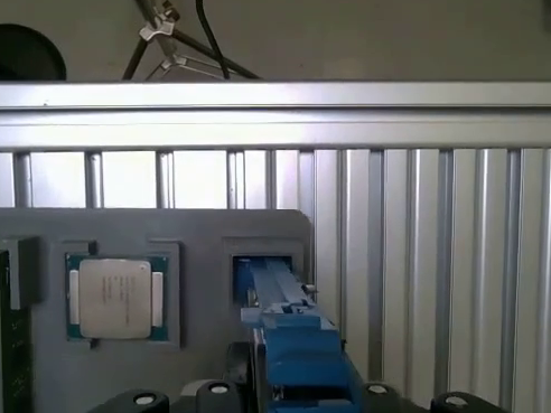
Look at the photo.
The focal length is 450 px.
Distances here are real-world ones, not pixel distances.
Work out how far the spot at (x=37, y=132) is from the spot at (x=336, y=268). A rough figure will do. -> 187 mm
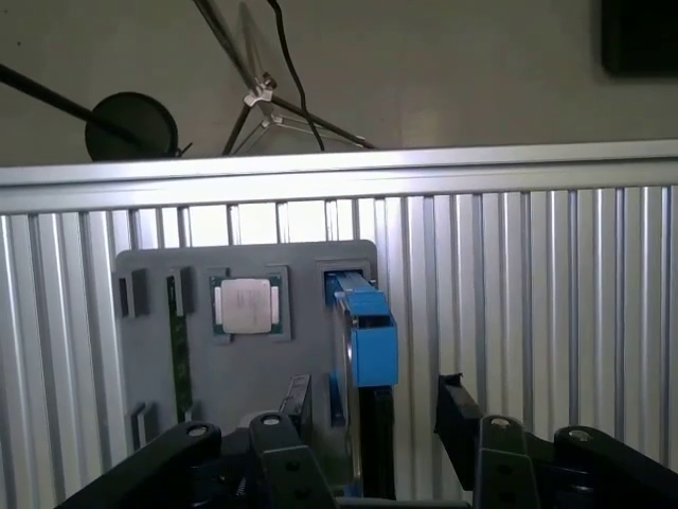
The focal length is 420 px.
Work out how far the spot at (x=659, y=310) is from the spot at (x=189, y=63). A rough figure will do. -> 1169 mm
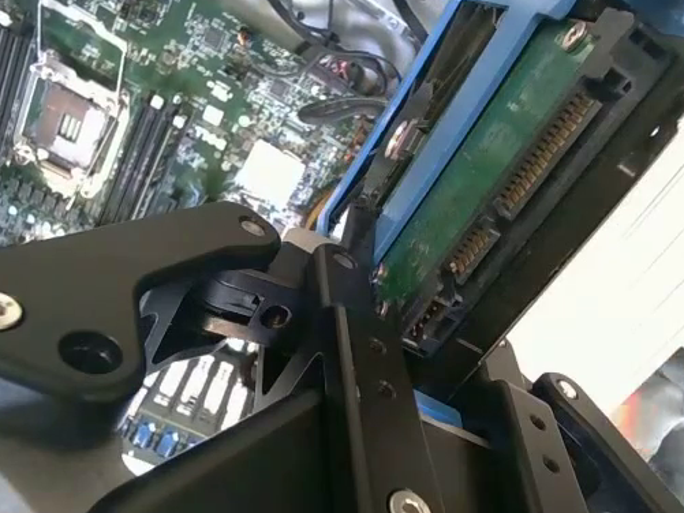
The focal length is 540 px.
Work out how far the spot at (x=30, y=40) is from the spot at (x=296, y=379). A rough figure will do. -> 459 mm
